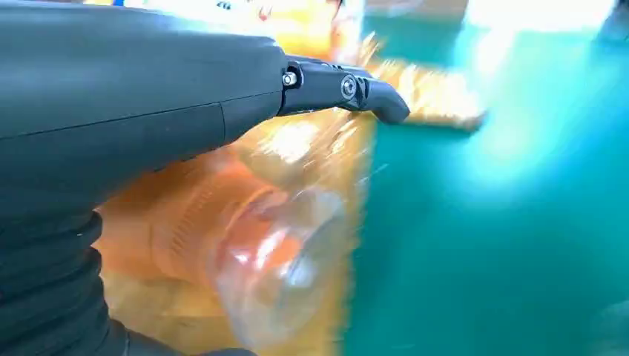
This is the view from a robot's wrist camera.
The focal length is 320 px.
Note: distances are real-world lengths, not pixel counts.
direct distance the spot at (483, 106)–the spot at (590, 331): 0.23 meters.
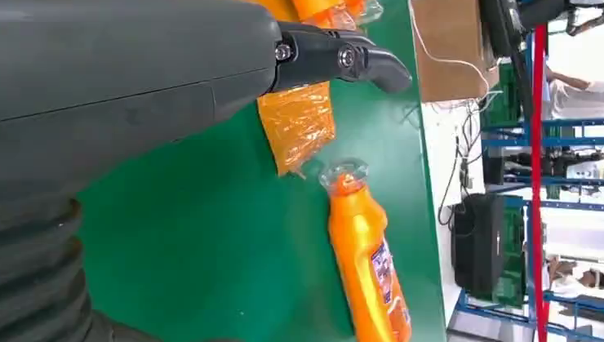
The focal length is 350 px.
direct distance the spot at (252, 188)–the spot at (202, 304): 0.12 meters.
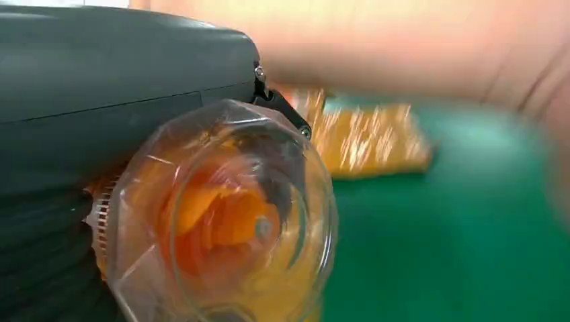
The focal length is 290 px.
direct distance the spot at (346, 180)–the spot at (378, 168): 0.03 meters.
